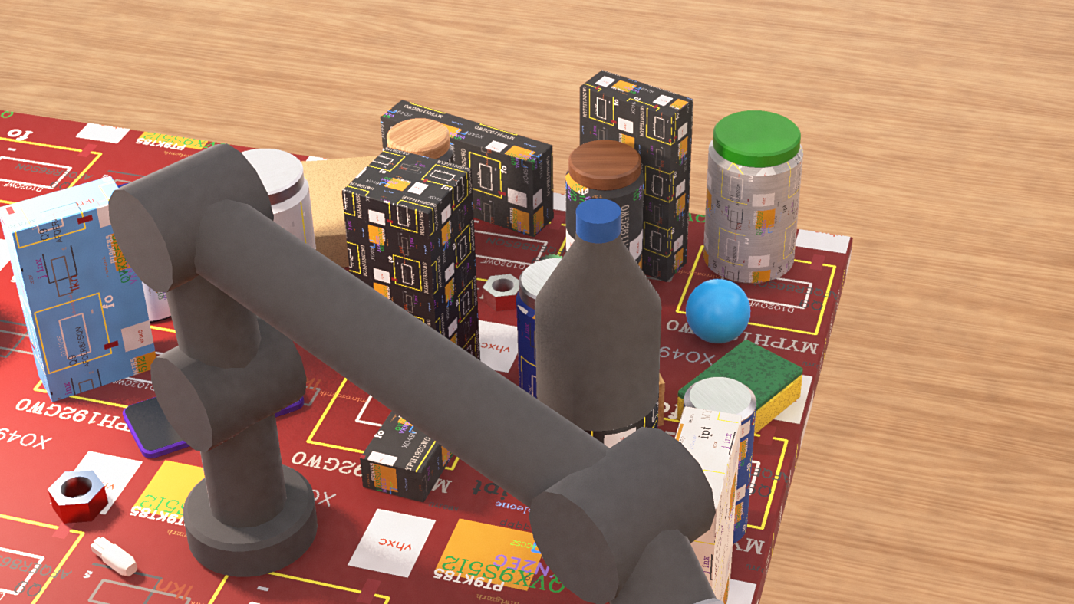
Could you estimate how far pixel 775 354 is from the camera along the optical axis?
1.48m

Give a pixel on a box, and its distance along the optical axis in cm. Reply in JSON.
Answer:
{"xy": [403, 461], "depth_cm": 138.2}

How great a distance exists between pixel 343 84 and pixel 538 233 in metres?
2.10

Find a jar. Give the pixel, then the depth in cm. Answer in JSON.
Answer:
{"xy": [752, 196], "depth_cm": 155.4}

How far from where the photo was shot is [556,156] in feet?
11.38

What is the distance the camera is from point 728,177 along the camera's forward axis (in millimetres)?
1553

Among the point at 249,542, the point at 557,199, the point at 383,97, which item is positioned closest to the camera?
the point at 249,542

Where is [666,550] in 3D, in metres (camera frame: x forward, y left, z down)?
(1.024, -0.076, 0.146)

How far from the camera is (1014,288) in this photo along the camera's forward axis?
3091 millimetres

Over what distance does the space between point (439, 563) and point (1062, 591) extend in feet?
4.76

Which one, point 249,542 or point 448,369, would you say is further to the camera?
point 249,542

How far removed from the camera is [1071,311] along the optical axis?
3035 millimetres

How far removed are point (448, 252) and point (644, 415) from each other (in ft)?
0.85

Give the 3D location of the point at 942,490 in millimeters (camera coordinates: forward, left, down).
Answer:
(2681, -622, 289)

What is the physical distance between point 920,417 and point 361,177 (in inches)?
64.29

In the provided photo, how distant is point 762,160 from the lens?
1.53m

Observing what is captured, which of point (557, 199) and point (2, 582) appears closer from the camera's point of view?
point (2, 582)

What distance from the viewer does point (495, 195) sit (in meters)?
1.68

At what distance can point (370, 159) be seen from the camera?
1732 millimetres
